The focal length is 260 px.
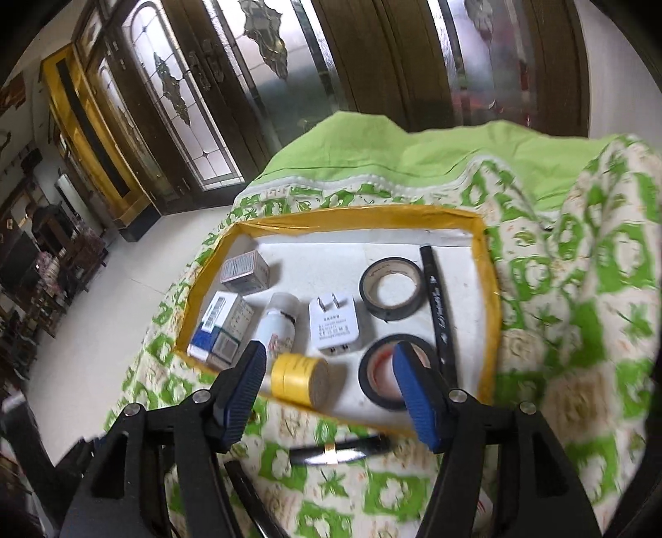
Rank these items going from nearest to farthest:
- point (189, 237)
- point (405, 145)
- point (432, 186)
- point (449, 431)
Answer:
point (449, 431) → point (432, 186) → point (405, 145) → point (189, 237)

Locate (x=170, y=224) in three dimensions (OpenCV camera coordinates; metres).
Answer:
(-1.453, -0.486, 1.954)

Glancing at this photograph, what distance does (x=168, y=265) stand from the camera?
4.805 feet

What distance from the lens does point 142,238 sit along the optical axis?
2.072 metres

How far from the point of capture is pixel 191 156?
146.7 centimetres

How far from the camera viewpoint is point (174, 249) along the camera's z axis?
157.9 centimetres

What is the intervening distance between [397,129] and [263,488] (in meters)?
0.524

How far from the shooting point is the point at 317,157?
334mm

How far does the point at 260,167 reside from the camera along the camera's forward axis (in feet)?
4.412

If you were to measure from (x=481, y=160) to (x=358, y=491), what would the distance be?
33.7cm

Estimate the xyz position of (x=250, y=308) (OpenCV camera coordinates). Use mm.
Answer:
(-86, 33, 265)

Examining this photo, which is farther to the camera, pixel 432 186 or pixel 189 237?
pixel 189 237

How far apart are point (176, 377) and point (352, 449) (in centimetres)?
21.2

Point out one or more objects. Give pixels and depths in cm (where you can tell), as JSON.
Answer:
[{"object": "white bottle", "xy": [279, 321], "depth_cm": 21.8}, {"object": "white charger", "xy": [335, 327], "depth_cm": 20.6}, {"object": "gold band", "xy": [329, 452]}, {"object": "black pen", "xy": [439, 306], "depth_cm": 19.4}, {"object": "yellow tape roll", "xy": [300, 377], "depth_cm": 17.0}, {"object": "yellow-rimmed white tray", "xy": [490, 290], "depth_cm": 16.3}]

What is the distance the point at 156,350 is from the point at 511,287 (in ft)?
1.294

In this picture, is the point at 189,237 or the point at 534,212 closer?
the point at 534,212

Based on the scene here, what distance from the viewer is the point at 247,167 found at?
137.4cm

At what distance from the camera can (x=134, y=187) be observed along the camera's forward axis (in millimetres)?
1966
